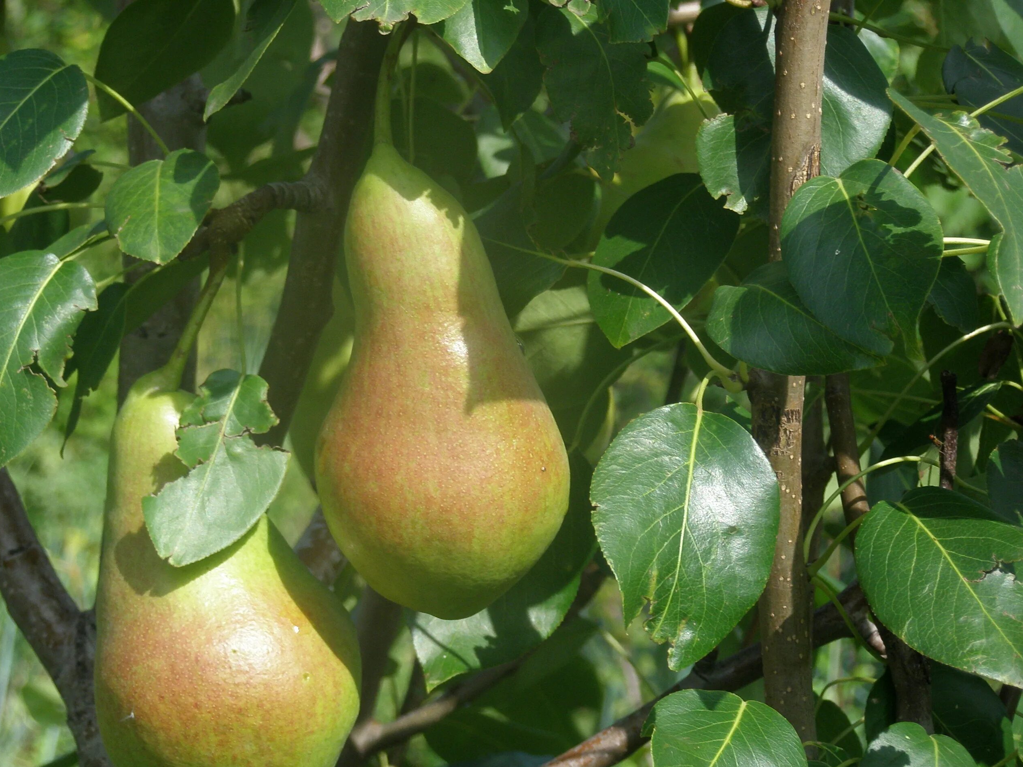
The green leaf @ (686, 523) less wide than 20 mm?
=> no
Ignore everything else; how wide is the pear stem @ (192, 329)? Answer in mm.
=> 4 mm
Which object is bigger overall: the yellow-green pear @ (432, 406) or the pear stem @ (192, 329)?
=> the yellow-green pear
